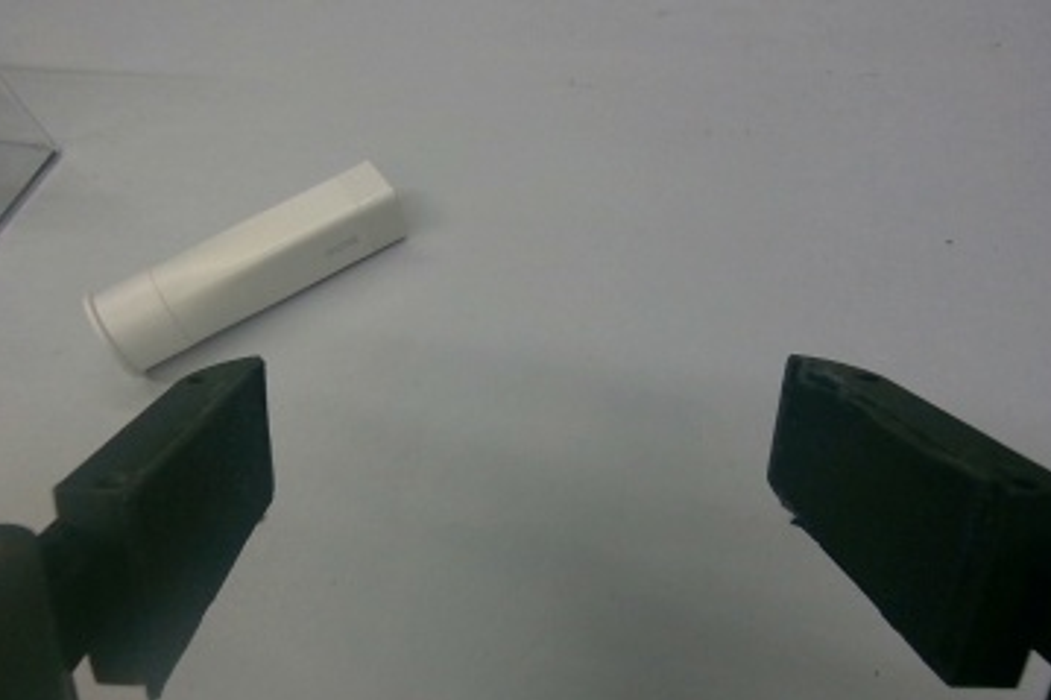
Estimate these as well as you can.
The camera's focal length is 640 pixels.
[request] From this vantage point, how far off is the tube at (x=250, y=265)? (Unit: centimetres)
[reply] Around 17.2 centimetres.
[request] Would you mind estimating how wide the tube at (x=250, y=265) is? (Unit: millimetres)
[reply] Around 23 millimetres.
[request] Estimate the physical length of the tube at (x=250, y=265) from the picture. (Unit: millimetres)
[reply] Around 85 millimetres.
